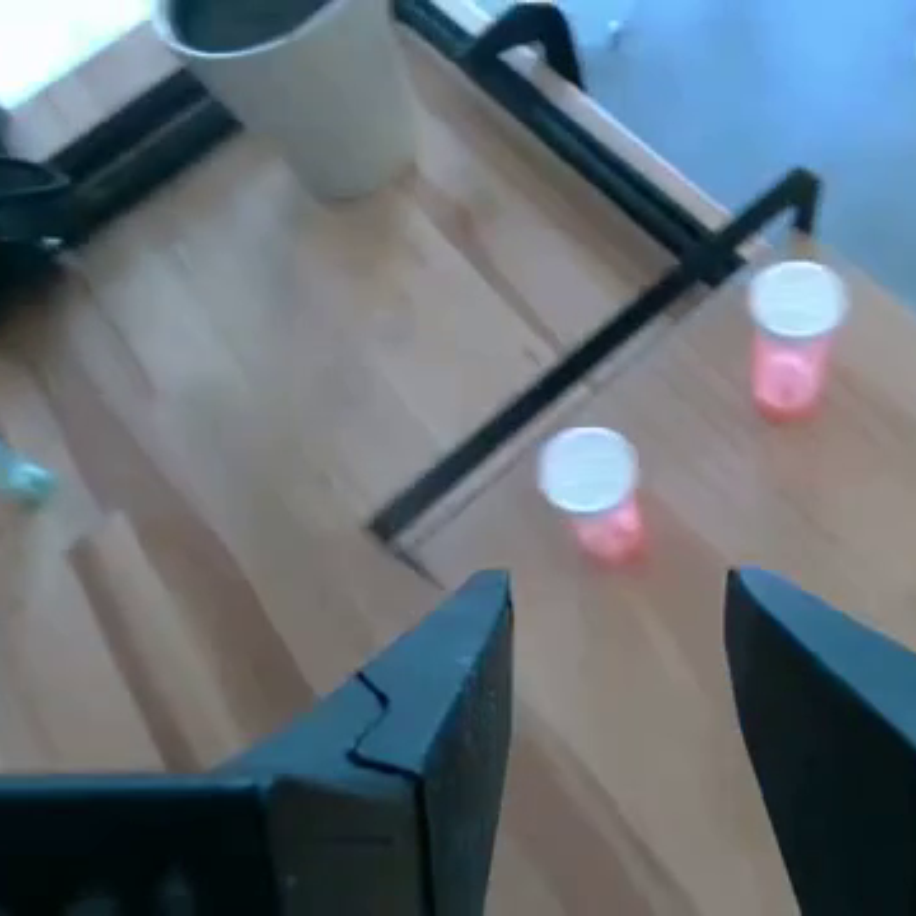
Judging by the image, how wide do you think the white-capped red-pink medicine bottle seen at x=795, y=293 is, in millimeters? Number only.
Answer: 23
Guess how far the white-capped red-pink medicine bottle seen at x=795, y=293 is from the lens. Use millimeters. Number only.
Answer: 246
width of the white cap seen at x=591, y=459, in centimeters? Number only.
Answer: 2.8
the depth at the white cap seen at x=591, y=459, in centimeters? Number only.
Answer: 23.6
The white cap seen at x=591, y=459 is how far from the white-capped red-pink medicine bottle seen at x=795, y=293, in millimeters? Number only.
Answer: 79
